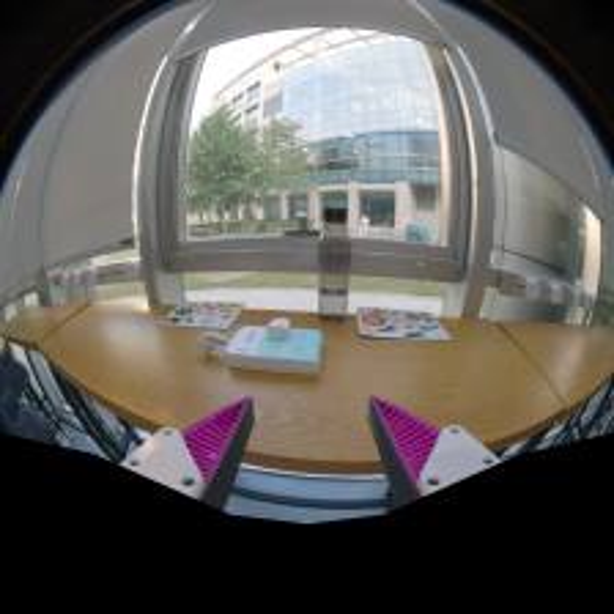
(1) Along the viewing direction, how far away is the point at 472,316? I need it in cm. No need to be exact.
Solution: About 56 cm.
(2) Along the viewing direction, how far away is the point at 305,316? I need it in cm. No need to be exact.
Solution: About 57 cm.
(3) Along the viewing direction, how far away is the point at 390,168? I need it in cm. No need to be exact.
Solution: About 56 cm.
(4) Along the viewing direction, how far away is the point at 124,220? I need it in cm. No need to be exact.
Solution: About 55 cm.
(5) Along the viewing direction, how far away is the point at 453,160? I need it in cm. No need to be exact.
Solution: About 47 cm.
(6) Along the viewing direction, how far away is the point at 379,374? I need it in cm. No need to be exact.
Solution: About 37 cm.
